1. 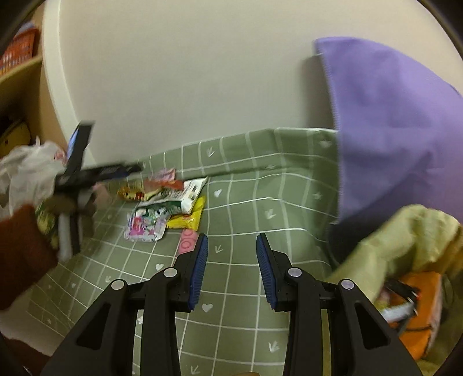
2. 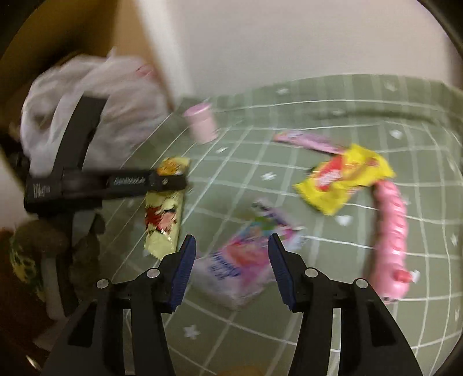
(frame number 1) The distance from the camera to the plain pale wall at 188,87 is 270 millimeters.
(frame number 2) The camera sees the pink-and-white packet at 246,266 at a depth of 150 millimeters.
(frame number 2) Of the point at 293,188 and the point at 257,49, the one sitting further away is the point at 257,49.
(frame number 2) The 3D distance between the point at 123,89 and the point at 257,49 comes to 247 millimeters.
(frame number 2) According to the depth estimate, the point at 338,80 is 204 millimeters from the camera.
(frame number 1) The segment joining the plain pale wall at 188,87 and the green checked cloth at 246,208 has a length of 236 millimeters.
